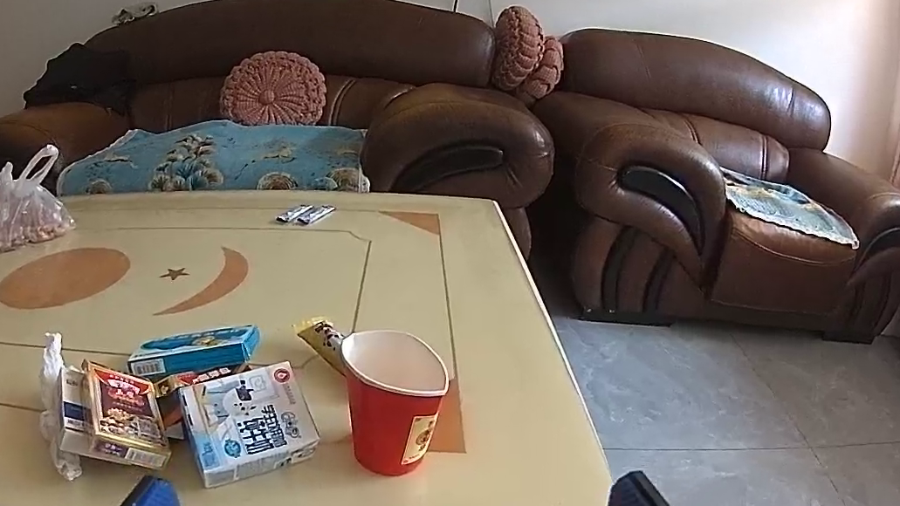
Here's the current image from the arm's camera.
How long is the red paper cup at pixel x=395, y=373 from one end to the other?
(A) 0.10m (B) 0.05m
(A) 0.10m

Which one is less deep in the scene, the red paper cup at pixel x=395, y=373 or the plastic bag at pixel x=17, y=212?
(A) the plastic bag (B) the red paper cup
(B) the red paper cup

The dark cloth at pixel x=80, y=74 is how far from the camera?
(A) 3.52m (B) 1.60m (C) 5.23m (D) 2.37m
(B) 1.60m

Tell me how far it is between the dark cloth at pixel x=80, y=74 and the plastic bag at pixel x=17, y=212.
(A) 1.26m (B) 0.72m
(A) 1.26m

